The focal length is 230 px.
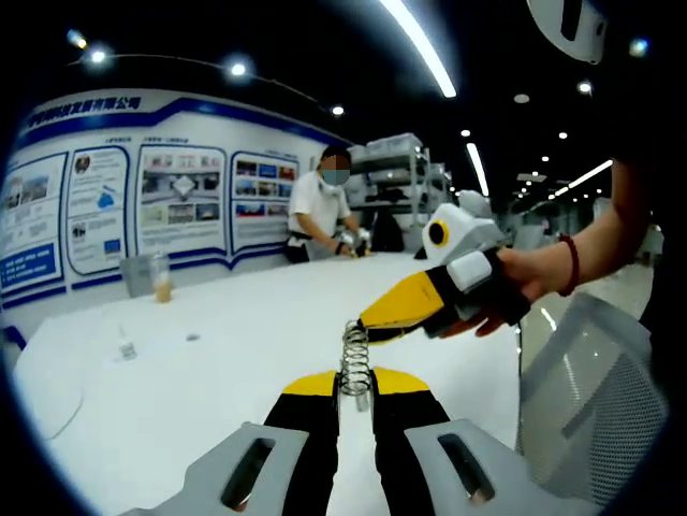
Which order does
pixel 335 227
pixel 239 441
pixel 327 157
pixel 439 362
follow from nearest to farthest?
pixel 239 441 < pixel 439 362 < pixel 327 157 < pixel 335 227

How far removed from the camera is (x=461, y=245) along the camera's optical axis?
0.195m

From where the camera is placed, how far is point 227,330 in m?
0.473

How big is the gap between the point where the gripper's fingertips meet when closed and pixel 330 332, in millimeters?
377

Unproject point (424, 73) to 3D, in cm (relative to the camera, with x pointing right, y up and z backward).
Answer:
(93.9, 235.8, -198.5)

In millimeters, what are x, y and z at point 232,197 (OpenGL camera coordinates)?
(-1212, 685, -2077)

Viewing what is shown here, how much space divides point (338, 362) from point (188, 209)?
211.5 cm

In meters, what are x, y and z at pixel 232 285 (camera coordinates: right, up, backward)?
(-0.509, -0.096, -0.899)

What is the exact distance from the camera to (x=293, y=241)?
1653 mm

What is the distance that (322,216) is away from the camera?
164.6 centimetres

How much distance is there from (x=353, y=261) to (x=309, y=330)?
98.4 cm

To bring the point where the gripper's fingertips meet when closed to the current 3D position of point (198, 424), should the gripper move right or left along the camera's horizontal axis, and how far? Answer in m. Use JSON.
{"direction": "left", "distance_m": 0.195}

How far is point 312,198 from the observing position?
1.567 m

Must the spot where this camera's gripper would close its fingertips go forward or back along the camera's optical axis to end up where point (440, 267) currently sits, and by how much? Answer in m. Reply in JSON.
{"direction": "forward", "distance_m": 0.031}

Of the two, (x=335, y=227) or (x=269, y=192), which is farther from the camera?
(x=269, y=192)

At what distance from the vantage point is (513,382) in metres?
0.243

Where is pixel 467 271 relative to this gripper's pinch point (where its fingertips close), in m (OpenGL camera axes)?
(0.075, 0.053, -0.022)

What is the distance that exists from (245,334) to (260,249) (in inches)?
85.04

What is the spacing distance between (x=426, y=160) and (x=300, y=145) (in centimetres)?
166.2

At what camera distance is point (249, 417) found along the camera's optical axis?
22.1cm

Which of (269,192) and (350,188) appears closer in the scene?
(269,192)

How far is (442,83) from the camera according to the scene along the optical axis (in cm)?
175.5

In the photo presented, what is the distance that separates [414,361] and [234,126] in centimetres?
265.6

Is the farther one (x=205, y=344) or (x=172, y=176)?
(x=172, y=176)

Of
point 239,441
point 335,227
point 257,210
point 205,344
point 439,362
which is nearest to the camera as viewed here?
point 239,441

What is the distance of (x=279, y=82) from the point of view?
200.8 centimetres

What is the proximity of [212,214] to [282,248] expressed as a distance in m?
1.004
